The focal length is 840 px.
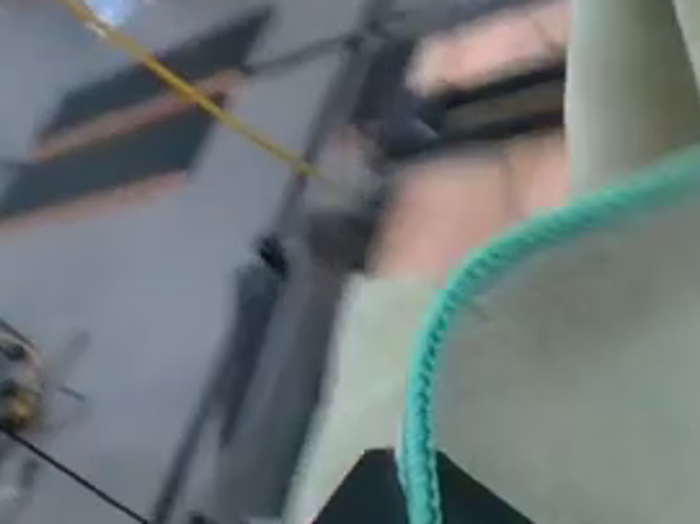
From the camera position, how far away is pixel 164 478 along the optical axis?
2.000 m

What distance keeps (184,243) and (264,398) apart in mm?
2105

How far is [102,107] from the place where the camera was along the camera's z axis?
3.832 meters

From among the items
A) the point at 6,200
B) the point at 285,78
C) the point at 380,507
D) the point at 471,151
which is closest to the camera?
the point at 380,507

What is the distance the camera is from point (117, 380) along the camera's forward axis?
238.3 centimetres

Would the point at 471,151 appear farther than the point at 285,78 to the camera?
No

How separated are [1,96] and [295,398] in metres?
4.727

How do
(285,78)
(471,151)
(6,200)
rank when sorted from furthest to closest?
(6,200)
(285,78)
(471,151)

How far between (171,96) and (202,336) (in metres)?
1.498

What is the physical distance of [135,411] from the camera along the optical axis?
2235 millimetres

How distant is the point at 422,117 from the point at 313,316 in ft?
0.705

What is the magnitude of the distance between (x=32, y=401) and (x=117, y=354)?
1.139 feet

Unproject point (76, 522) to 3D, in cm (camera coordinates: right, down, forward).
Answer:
(-70.5, 67.0, 207.1)

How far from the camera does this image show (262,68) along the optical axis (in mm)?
3161

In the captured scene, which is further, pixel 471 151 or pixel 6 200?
pixel 6 200

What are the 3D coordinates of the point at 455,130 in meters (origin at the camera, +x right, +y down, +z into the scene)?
(0.088, -0.108, 0.718)

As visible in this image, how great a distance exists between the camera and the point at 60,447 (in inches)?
91.37

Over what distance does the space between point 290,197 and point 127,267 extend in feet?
2.177

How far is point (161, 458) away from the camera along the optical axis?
81.01 inches

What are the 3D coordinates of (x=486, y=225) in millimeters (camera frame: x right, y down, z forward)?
(103, -26, 642)

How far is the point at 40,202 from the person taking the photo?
3.532m

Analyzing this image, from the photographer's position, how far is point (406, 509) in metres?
0.086
